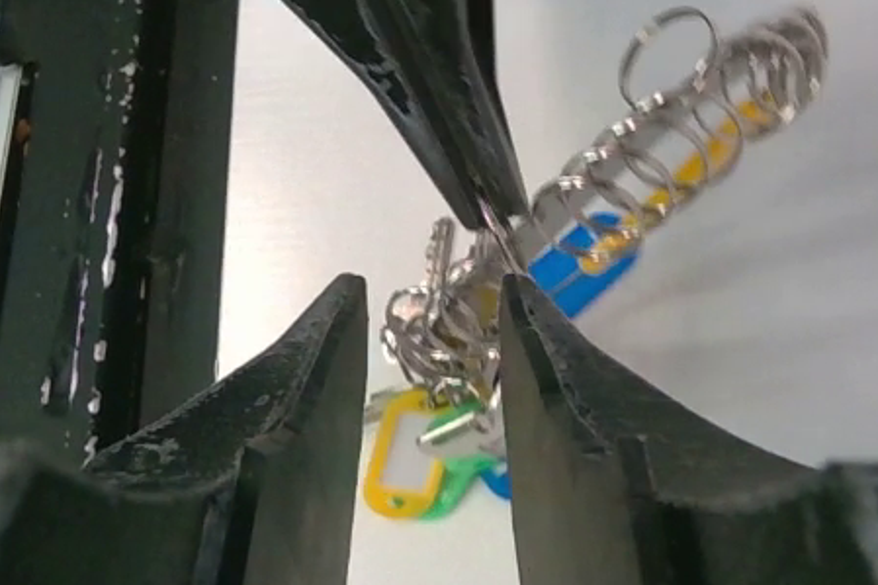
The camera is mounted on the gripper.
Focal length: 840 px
How far must I translate sideways so my jaws align with the yellow tag seen at x=401, y=470? A rough figure will do.
11 mm to the left
How far should the end effector advance along its axis to be level with the yellow tag seen at x=401, y=470? A rough figure will do.
Roughly 20 mm
